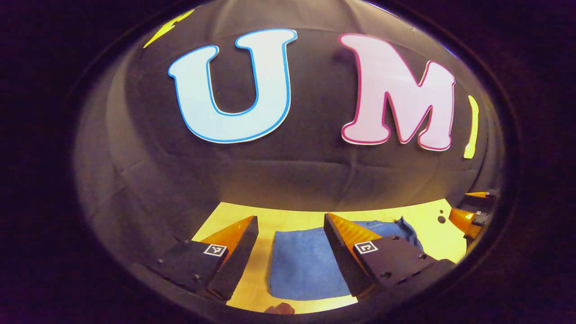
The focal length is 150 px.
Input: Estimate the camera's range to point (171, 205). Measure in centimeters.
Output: 47.5 centimeters
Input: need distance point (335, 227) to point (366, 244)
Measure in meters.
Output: 0.042 meters
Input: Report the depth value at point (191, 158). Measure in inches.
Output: 13.0 inches
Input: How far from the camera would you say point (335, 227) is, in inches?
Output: 4.4 inches
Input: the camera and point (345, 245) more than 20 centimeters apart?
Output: No
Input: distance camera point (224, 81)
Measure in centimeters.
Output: 20.0 centimeters
